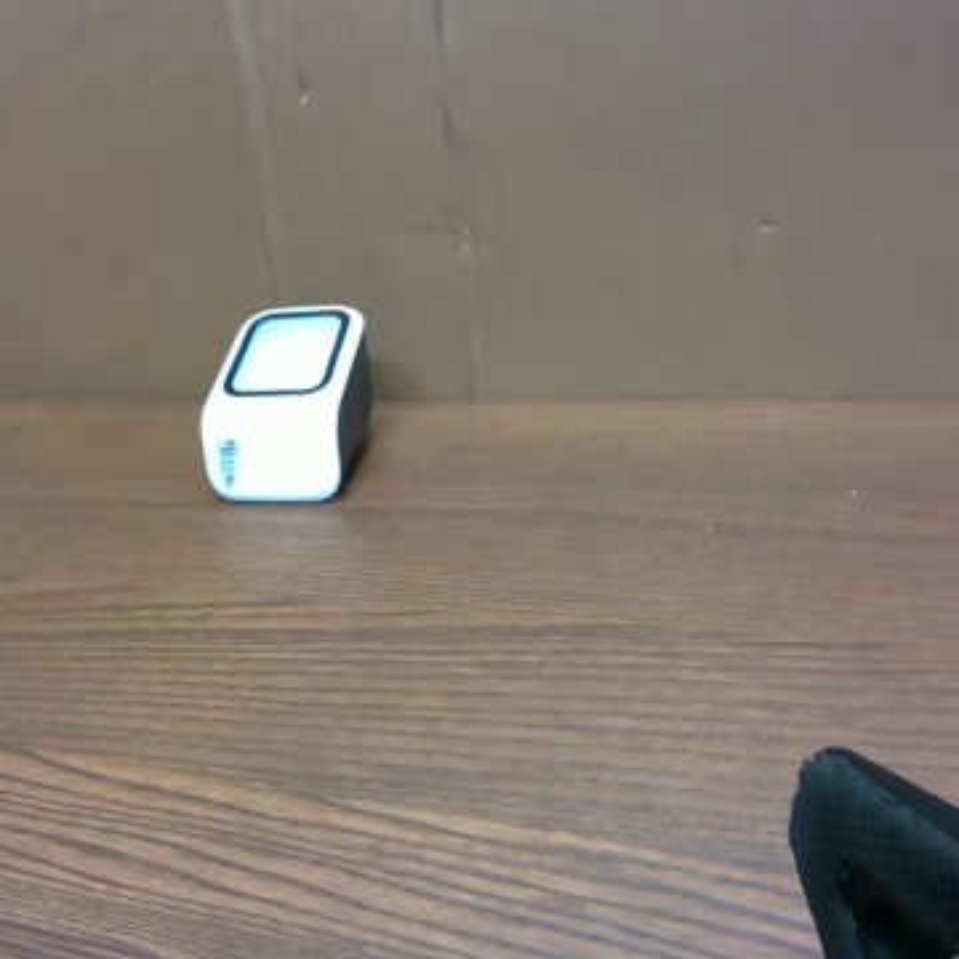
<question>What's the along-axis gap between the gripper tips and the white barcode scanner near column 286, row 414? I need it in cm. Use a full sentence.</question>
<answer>The approach-axis offset between the TCP and the white barcode scanner near column 286, row 414 is 41.5 centimeters.</answer>
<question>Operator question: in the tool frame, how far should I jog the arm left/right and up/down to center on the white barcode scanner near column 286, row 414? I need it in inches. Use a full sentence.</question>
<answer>Aligning the claw with the white barcode scanner near column 286, row 414 in gripper coordinates takes 2.2 inches left and 4.4 inches down.</answer>
